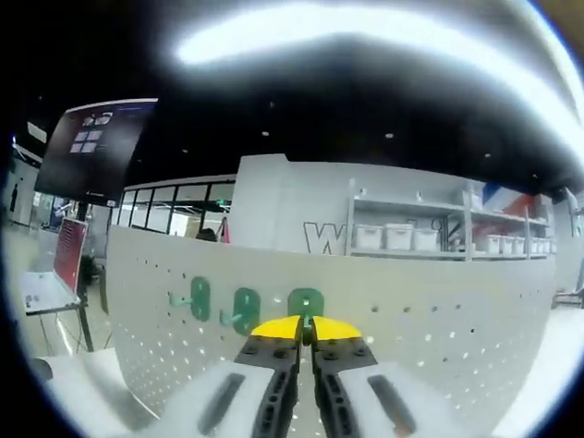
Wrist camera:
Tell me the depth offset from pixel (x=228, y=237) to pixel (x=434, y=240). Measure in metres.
-0.93 m.

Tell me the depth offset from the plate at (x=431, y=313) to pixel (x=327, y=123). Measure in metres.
2.09 m.

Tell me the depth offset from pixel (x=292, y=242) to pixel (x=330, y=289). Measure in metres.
-2.55 m.

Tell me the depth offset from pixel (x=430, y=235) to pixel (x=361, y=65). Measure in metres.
-0.45 m.

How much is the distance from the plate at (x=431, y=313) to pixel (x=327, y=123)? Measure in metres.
2.47 m.

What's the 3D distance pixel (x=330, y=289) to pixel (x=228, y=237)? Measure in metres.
2.71 m.

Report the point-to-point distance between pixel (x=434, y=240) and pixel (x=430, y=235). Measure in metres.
0.09 m.

